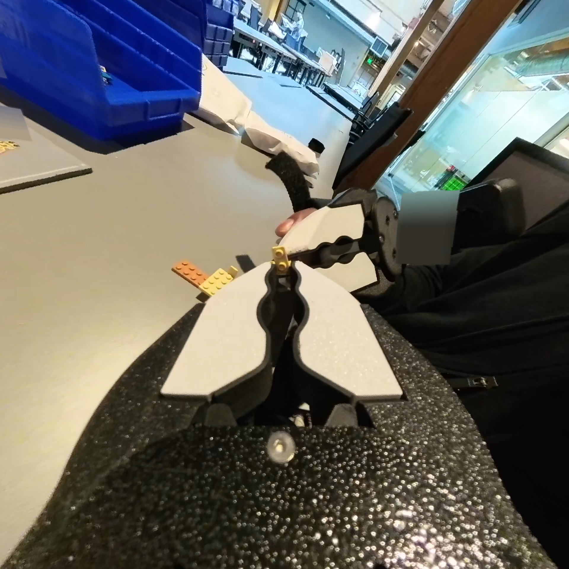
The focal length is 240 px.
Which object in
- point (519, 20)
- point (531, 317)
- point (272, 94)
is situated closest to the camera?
point (531, 317)

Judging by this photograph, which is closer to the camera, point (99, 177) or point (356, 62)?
point (99, 177)

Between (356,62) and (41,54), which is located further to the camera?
(356,62)

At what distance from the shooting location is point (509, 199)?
157 mm

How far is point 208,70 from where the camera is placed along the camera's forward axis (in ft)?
1.51

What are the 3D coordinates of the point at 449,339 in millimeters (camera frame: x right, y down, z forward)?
(170, 56, 245)

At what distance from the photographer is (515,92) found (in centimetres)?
321.4

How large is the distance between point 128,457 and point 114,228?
0.22m

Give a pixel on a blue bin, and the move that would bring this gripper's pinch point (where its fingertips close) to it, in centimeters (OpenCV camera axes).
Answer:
(123, 80), offset (-26.3, -32.3, 24.7)

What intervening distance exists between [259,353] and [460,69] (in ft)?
5.80

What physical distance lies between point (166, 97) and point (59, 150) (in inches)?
6.29

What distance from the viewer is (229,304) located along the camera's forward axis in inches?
3.70

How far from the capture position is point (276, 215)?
1.194 feet

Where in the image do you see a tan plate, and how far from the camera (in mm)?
(217, 280), 213 mm

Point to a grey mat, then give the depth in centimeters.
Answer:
(37, 166), 20.9 centimeters

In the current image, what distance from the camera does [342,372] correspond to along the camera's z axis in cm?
6.8

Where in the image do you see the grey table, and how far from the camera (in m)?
[123,231], 0.214 m

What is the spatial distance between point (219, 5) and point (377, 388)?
0.77 metres

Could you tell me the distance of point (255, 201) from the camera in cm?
35.8

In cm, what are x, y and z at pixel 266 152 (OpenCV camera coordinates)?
(-3.7, -27.5, 49.5)

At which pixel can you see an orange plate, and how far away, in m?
[189,272], 0.216 m

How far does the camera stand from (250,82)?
3.524 ft
